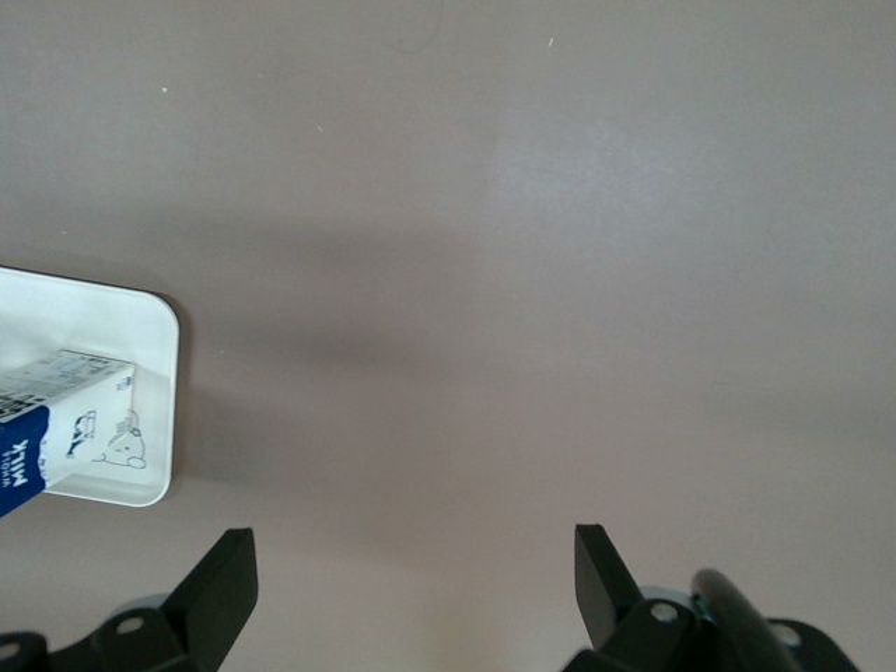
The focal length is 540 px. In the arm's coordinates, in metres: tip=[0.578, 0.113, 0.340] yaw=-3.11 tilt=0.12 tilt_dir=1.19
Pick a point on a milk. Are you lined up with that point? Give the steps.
Milk: pixel (56, 422)
Spot straight below the gripper: (453, 319)
Offset right in the picture ≈ -0.305 m
Offset up in the picture ≈ -0.058 m
Picture right, in the arm's axes = (cos(yaw), sin(yaw)) = (cos(-3.11), sin(-3.11)) = (-1.000, -0.032)
Picture up, in the arm's axes = (-sin(yaw), cos(yaw)) = (0.032, -1.000)
Move = offset right · picture right + offset up · picture up = -0.305 · (-1.000, -0.032) + (-0.058) · (0.032, -1.000) = (0.303, 0.068) m
Goal = tip + move = (0.578, 0.113) + (0.303, 0.068) = (0.881, 0.181) m
Distance to move = √(0.303² + 0.068²) = 0.311 m
Lined up (within 0.02 m)? 0.311 ≥ 0.02, so no
